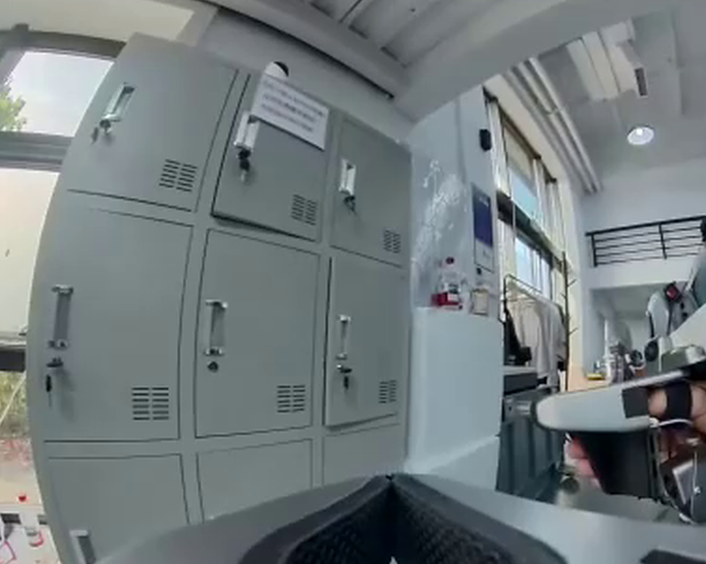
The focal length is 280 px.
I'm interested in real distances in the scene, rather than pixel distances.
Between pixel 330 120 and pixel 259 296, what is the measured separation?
0.561m

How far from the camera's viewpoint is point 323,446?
24.36 inches

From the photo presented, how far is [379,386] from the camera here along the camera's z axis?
0.747 m

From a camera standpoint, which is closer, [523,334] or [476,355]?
[476,355]

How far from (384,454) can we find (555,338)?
235.7 centimetres

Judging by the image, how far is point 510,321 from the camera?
91.34 inches

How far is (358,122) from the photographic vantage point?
88.2cm

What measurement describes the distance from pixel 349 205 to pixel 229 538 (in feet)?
2.627

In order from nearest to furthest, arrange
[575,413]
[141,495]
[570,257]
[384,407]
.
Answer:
1. [575,413]
2. [141,495]
3. [384,407]
4. [570,257]

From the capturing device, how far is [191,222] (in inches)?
22.04

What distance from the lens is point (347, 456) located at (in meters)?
0.648

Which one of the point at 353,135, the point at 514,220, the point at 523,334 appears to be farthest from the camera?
the point at 514,220

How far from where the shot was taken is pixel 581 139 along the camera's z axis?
4.358 meters

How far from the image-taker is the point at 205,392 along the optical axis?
50.6cm

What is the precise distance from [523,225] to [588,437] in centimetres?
403.7

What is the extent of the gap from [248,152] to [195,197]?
146 mm

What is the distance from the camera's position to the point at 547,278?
12.531 ft

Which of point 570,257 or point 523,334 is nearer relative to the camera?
point 523,334

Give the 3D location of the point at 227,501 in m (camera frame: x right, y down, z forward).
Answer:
(-0.282, 0.447, 0.466)

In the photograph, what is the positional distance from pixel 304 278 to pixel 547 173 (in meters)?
6.092

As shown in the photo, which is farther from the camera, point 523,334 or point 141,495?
point 523,334

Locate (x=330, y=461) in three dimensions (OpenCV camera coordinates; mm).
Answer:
(-65, 447, 619)

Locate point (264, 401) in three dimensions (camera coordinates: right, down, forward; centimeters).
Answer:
(-19.7, 25.4, 56.9)
